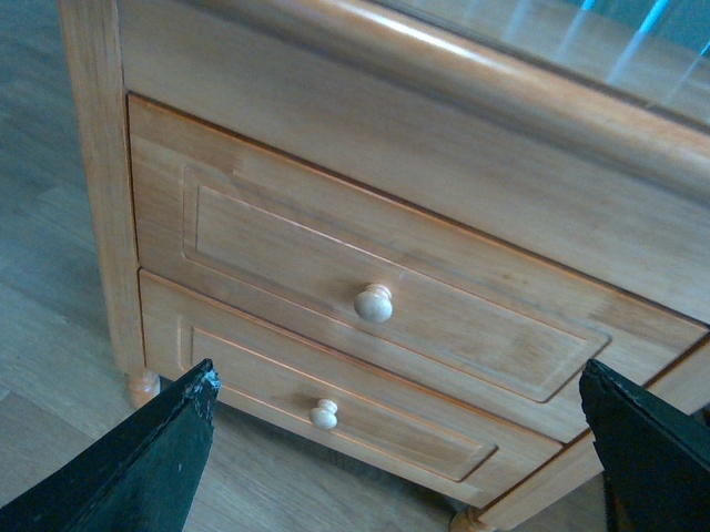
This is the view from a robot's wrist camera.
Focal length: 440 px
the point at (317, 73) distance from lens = 0.215 m
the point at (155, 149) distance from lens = 0.276 m
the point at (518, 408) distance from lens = 0.332 m
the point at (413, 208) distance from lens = 0.252 m
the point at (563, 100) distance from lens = 0.184 m
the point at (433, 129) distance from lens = 0.216 m
